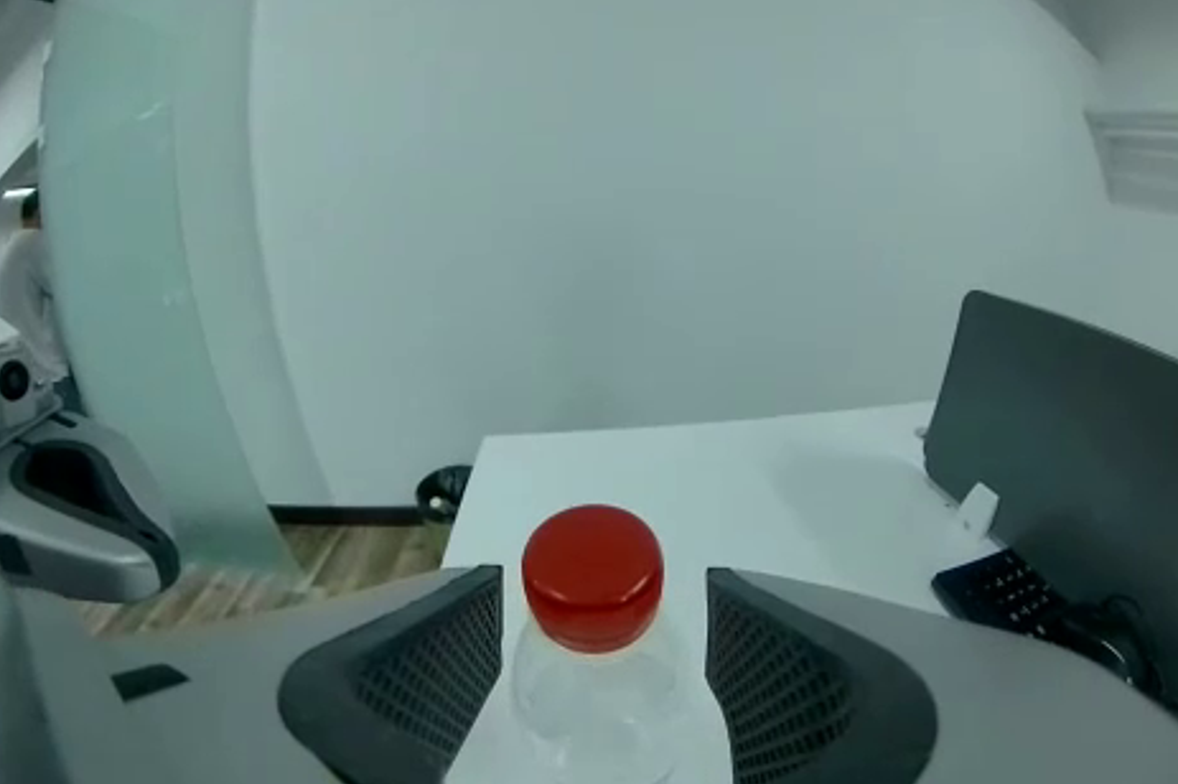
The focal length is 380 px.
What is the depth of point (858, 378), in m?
1.373
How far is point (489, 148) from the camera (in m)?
0.967
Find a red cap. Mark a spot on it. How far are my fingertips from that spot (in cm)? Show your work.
Where the fingertips would meet: at (587, 560), depth ≈ 10.7 cm
Red cap: at (594, 563), depth ≈ 7.6 cm
Forward = object depth - fingertip depth = 7.6 - 10.7 = -3.1 cm
Right of the fingertips ≈ 0.3 cm
Down from the fingertips ≈ -1.5 cm
Total distance = sqrt(forward^2 + right^2 + down^2) = sqrt((-3.1)^2 + 0.3^2 + (-1.5)^2) = 3.5 cm
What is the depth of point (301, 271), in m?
1.001
